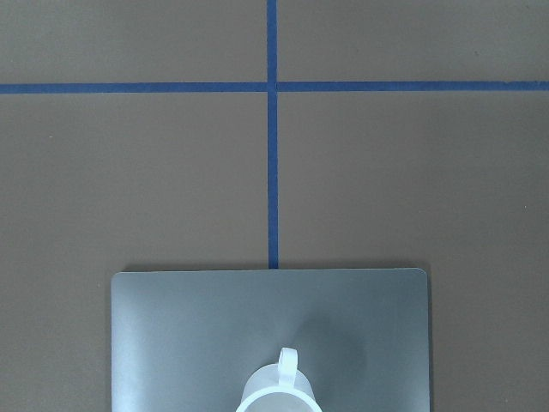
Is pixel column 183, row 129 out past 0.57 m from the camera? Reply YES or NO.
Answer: NO
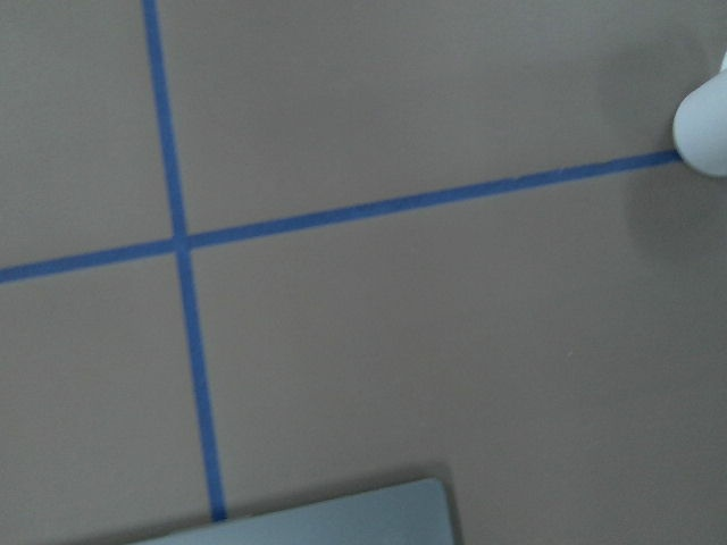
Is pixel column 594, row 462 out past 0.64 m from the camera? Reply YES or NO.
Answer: NO
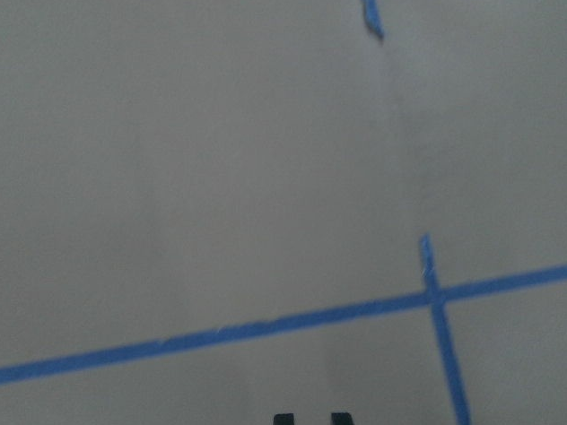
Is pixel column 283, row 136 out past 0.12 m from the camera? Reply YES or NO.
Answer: YES
